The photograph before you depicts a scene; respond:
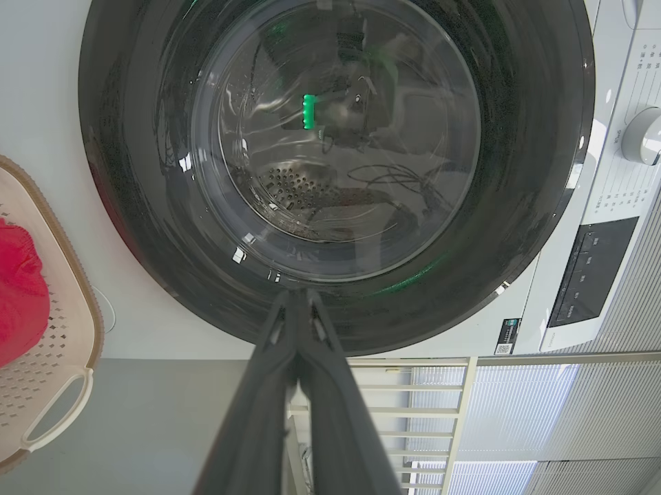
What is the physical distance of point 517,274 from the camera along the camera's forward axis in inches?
13.37

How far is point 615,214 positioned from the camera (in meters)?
0.357

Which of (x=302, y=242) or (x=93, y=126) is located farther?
(x=302, y=242)

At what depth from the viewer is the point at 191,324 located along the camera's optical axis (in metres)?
0.446

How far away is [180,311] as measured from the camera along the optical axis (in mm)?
436

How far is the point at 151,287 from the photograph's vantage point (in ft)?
1.369

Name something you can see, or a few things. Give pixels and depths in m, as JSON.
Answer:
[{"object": "basket", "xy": [74, 303], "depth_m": 0.393}]

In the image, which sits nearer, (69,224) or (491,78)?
(491,78)

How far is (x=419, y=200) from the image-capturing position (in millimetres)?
354

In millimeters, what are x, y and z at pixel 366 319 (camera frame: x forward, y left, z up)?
(379, -39, -80)

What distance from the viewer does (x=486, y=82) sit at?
0.952 ft

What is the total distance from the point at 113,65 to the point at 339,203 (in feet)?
0.800

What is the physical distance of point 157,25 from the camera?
25.2 cm

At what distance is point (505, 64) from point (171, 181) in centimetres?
31.4

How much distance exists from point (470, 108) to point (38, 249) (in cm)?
47.8

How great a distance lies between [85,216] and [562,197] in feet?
1.630

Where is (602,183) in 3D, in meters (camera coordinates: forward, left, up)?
(0.340, -0.268, 0.063)
